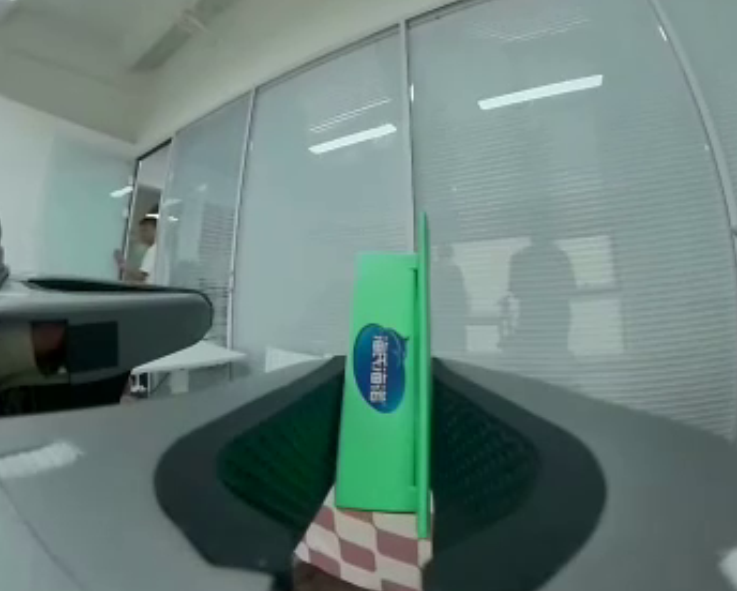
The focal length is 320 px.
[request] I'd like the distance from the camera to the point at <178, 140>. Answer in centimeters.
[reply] about 222 centimetres
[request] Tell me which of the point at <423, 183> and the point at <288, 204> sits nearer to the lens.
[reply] the point at <423, 183>
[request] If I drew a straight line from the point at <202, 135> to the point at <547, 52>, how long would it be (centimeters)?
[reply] about 223 centimetres
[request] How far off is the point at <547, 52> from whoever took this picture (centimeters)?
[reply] about 82 centimetres
